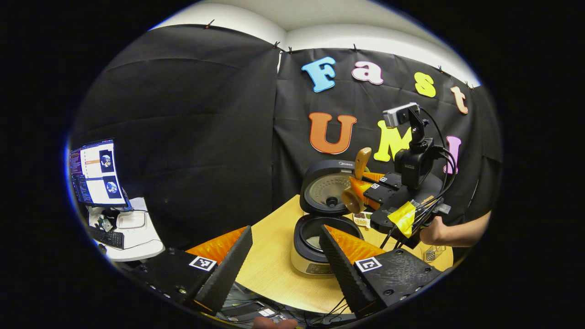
Operator: Tell me how far into the scene the surface at (359, 143) sits, measured from the camera. In cm, please.
Robot: about 78.6 centimetres
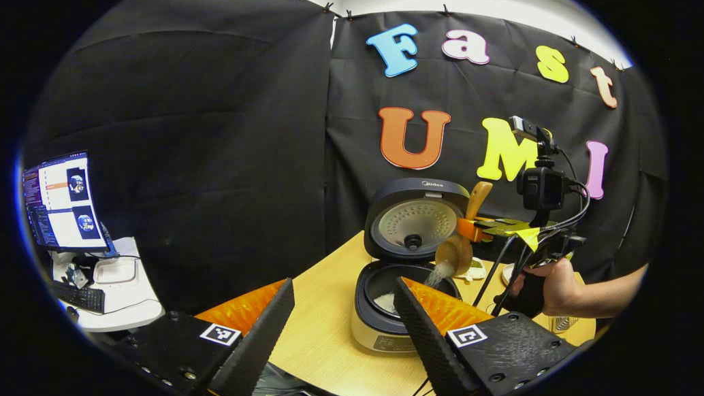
Operator: Tell me how far into the scene the surface at (269, 299) sits, measured from the camera. In cm, please.
Robot: about 11.2 centimetres
